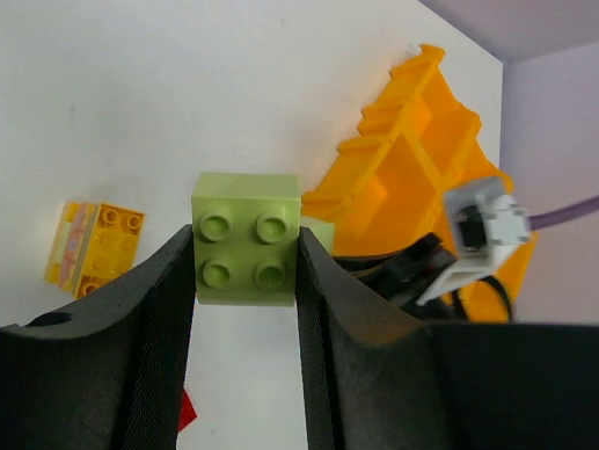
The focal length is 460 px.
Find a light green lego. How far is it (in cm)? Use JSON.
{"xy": [245, 213], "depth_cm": 12.9}
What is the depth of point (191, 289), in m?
0.130
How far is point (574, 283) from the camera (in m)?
0.721
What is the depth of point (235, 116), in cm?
47.7
